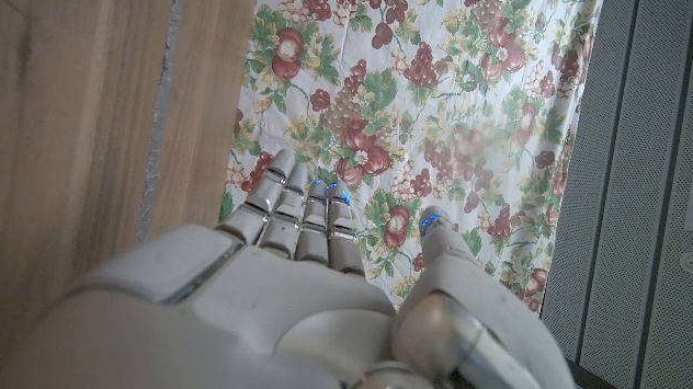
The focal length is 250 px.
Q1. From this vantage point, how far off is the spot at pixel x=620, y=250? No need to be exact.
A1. The scene depth at the spot at pixel x=620, y=250 is 101 centimeters.

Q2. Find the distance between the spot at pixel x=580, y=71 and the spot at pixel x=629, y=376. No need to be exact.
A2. Straight-line distance, the spot at pixel x=580, y=71 to the spot at pixel x=629, y=376: 112 centimeters.

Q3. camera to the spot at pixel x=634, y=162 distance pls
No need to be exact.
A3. In this image, the depth of the spot at pixel x=634, y=162 is roughly 102 centimeters.

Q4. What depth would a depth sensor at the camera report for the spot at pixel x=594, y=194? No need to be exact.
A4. The spot at pixel x=594, y=194 appears at a camera distance of 112 centimeters.

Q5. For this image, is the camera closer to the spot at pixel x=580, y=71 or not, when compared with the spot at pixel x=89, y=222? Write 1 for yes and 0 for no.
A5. 0

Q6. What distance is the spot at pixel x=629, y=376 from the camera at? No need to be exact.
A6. The spot at pixel x=629, y=376 is at a depth of 93 centimeters.

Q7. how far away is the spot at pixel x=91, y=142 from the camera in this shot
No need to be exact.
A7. From where the picture was taken, the spot at pixel x=91, y=142 is about 17 centimeters away.

